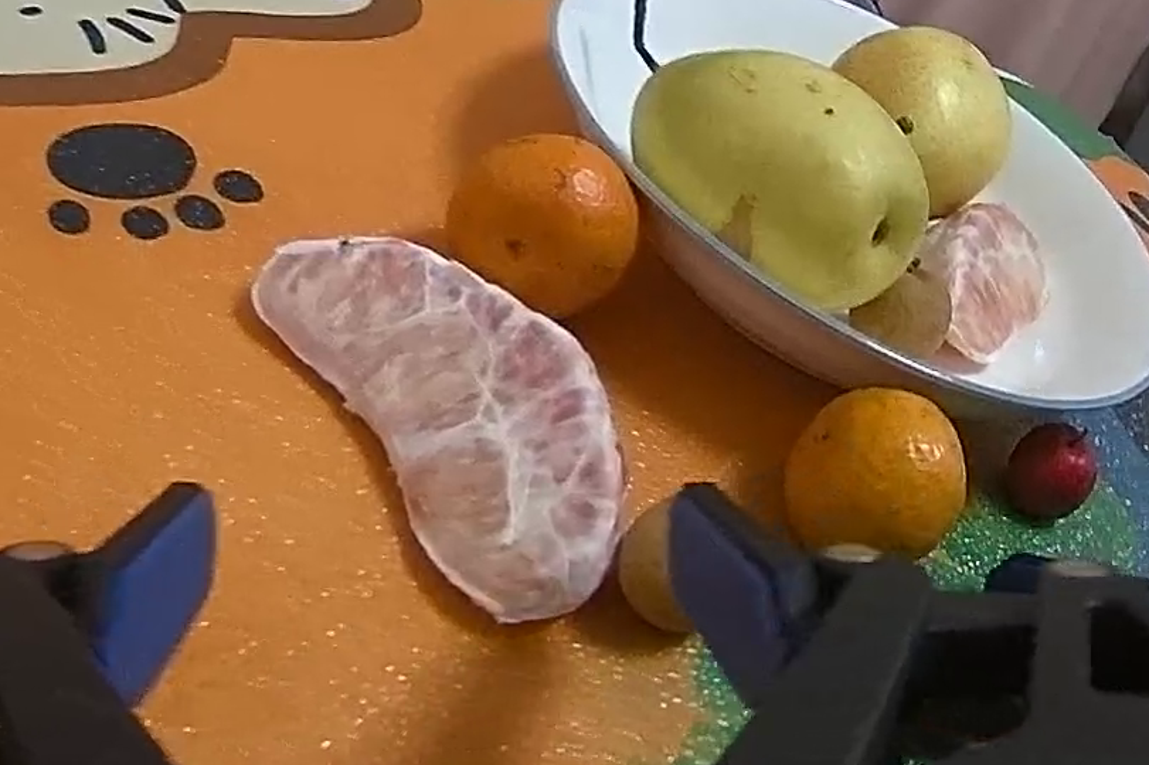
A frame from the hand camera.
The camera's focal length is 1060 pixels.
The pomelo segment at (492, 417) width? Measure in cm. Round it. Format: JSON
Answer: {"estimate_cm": 4}
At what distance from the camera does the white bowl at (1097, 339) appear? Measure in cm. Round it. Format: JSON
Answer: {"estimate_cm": 26}
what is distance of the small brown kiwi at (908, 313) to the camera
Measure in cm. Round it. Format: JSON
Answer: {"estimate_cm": 24}
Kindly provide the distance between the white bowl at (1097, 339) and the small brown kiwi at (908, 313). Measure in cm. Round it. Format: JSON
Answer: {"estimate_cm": 8}
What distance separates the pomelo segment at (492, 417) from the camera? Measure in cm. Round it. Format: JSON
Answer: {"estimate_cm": 20}
